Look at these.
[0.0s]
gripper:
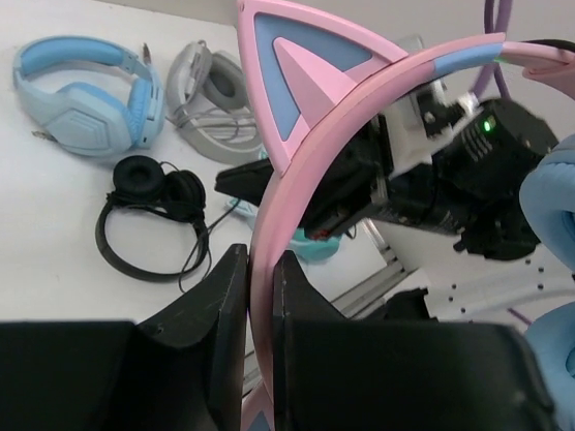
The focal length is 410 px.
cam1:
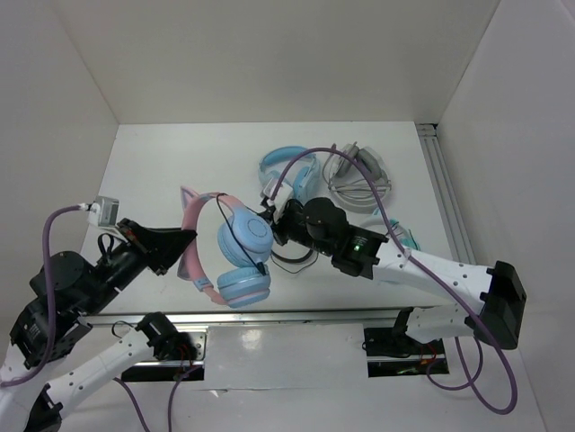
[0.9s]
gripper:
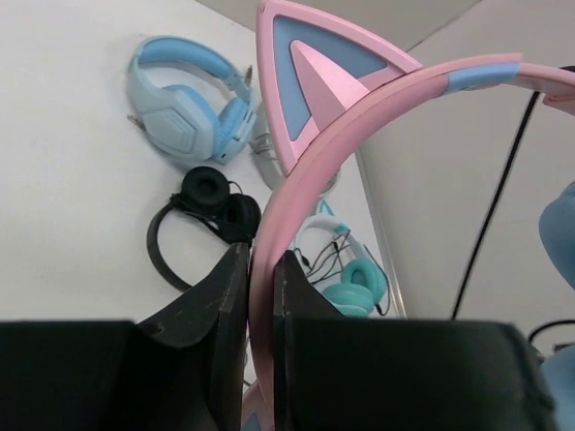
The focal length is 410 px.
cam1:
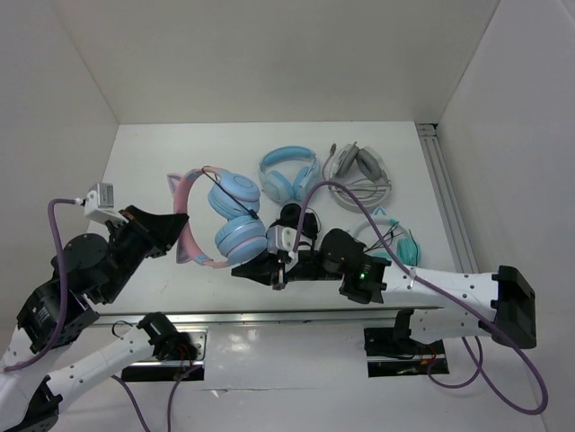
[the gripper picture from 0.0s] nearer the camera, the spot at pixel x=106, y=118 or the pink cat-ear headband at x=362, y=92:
the pink cat-ear headband at x=362, y=92
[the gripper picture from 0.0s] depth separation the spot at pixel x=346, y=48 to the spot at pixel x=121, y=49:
52.4 cm
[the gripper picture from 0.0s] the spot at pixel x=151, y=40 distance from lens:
77.9 cm
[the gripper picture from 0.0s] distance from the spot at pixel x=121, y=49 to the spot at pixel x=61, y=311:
41.9 cm
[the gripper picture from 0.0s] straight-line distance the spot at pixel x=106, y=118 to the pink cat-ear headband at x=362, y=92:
46.9 cm
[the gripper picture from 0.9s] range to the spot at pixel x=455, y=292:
86.9 cm
